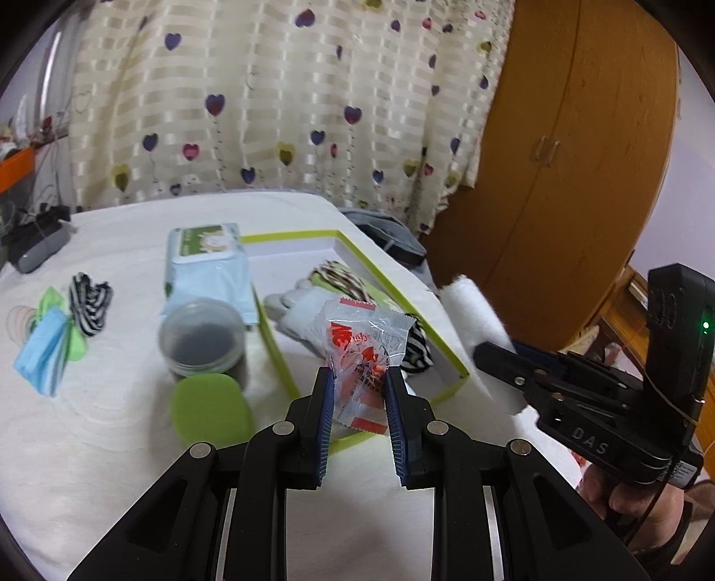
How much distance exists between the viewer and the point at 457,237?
3.405 feet

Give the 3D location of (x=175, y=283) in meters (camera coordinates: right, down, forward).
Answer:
(-0.155, -0.017, 0.199)

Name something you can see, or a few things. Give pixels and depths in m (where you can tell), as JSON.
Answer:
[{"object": "lidded jar", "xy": [203, 335], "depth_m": 0.175}, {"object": "white bed cover", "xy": [90, 425]}, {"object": "crinkly clear packet", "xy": [364, 353]}]

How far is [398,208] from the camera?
1038 mm

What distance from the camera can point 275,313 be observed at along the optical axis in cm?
24.9

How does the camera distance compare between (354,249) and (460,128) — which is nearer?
(354,249)

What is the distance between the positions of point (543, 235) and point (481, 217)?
26.1 cm

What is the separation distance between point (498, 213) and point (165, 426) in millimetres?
1055

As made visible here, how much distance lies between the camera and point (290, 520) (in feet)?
0.455

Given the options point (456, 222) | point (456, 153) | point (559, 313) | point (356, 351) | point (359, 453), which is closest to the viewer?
point (356, 351)

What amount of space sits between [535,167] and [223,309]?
972 mm

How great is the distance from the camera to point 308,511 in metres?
0.148

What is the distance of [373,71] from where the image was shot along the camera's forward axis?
0.622 m

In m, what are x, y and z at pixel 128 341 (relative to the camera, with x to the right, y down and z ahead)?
(-0.228, 0.038, 0.203)

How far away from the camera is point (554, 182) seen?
0.649 m

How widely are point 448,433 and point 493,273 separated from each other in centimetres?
100.2

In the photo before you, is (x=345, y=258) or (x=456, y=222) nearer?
(x=345, y=258)

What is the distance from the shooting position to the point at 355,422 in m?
0.115
